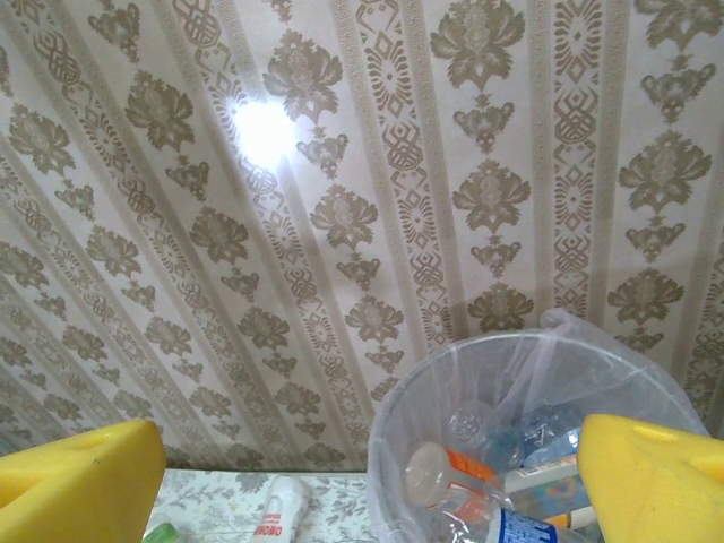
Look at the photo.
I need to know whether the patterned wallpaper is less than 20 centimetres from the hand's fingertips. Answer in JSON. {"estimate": false}
